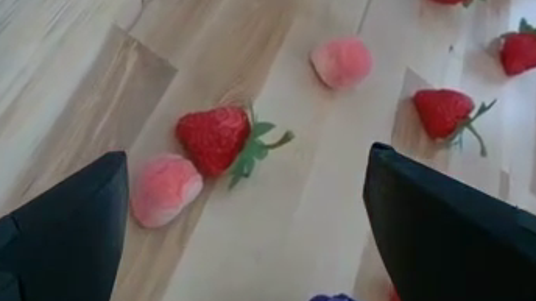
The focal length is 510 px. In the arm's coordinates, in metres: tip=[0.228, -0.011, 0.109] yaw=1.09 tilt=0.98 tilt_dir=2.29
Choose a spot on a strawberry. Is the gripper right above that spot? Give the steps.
Strawberry: pixel (217, 136)
Spot straight below the gripper: (83, 266)
Error right in the picture: about 0.047 m
Error up in the picture: about 0.056 m
Picture right, in the arm's axes = (cos(yaw), sin(yaw)) = (cos(1.09), sin(1.09)) = (0.462, 0.887)
Picture up, in the arm's axes = (-sin(yaw), cos(yaw)) = (-0.887, 0.462)
Move = error right * picture right + error up * picture up = 0.047 * (0.462, 0.887) + 0.056 * (-0.887, 0.462) = (-0.028, 0.068) m
Goal = tip + move = (0.228, -0.011) + (-0.028, 0.068) = (0.200, 0.057) m
Length of the move = sqrt((-0.028)^2 + 0.068^2) = 0.074 m
Lined up (within 0.02 m)? 0.074 >= 0.02, so no
